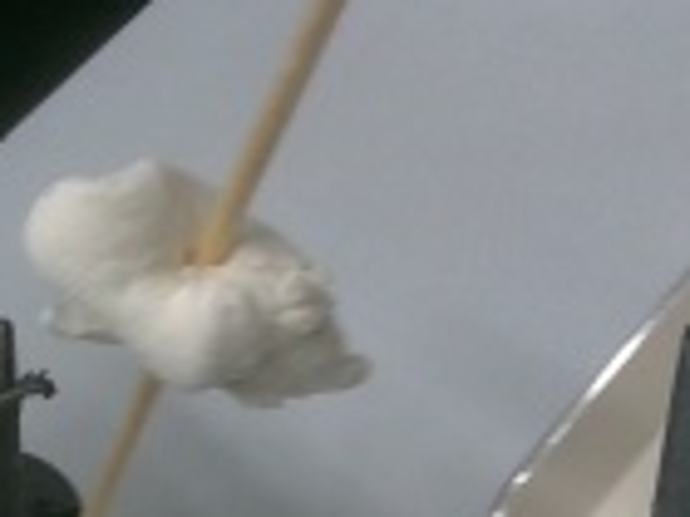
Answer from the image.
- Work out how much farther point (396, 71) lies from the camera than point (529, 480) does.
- 5.8 in.
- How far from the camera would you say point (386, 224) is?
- 12.1 in.
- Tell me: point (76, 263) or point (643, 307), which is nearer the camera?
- Point (76, 263).
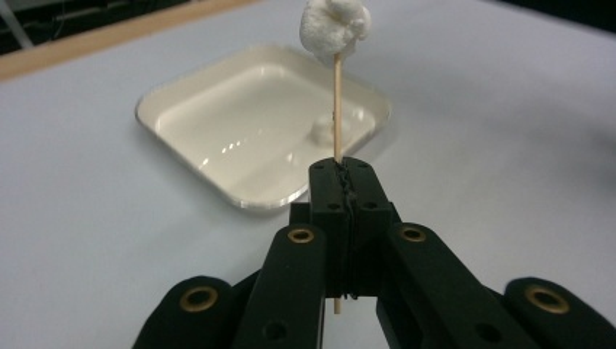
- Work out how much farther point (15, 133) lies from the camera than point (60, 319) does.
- 3.3 in.
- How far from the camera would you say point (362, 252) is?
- 3.1 in.
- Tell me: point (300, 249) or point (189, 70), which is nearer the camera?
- Point (300, 249).
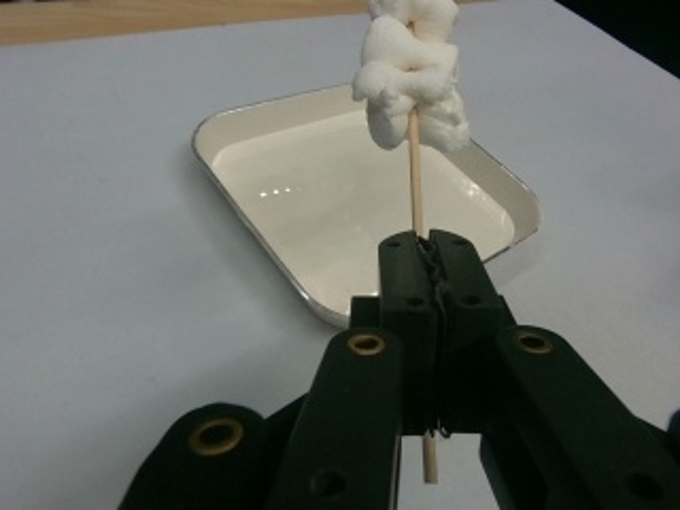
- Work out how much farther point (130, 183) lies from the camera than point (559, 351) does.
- 6.7 in.
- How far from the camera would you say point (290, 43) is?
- 13.9 in.
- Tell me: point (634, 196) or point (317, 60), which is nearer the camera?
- Point (634, 196).
